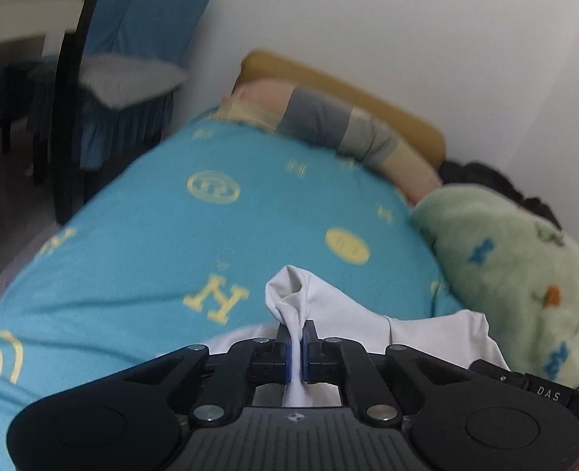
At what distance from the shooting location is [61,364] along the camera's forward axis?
146 mm

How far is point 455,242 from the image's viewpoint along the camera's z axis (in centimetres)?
46.7

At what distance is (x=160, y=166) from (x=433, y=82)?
108.8 cm

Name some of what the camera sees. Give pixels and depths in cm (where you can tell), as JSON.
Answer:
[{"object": "turquoise bed sheet", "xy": [135, 257], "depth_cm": 25.2}, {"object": "blue-covered chair", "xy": [127, 58], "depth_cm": 80.0}, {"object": "pale green fleece blanket", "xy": [512, 265], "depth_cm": 37.6}, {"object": "striped pillow", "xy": [334, 126], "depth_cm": 71.5}, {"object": "white garment", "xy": [334, 300]}]

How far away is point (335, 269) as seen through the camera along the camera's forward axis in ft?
1.157

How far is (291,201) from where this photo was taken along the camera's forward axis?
0.447 metres

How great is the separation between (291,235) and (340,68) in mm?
927

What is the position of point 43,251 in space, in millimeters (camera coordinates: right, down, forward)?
(-253, 11, 226)

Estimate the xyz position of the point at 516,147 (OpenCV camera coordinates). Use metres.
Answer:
(1.048, -0.432, 1.038)

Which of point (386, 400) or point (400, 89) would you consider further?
point (400, 89)

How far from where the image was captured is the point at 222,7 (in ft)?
2.982

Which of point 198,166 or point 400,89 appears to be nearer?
point 198,166

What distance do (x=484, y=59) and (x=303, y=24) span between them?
0.755 m

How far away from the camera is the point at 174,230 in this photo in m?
0.302

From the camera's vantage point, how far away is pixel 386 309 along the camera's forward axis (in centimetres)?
32.7

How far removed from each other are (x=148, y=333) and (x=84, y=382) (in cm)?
6.4

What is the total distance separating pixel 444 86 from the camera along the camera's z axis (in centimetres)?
97.7
